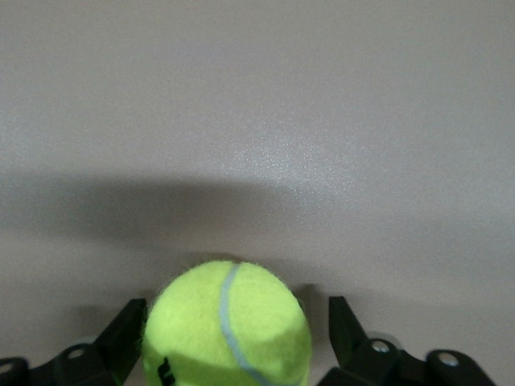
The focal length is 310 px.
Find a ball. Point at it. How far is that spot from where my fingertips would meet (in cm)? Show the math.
Where the fingertips would meet: at (238, 307), depth ≈ 16.4 cm
Ball: at (228, 325), depth ≈ 10.5 cm
Ahead = object depth - fingertip depth = 10.5 - 16.4 = -5.9 cm
Right of the fingertips ≈ 0.0 cm
Down from the fingertips ≈ -1.5 cm
Total distance = √(ahead² + right² + down²) = √((-5.9)² + 0.0² + (-1.5)²) = 6.1 cm
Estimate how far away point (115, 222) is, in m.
0.149
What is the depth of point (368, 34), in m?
0.158
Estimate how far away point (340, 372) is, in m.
0.088
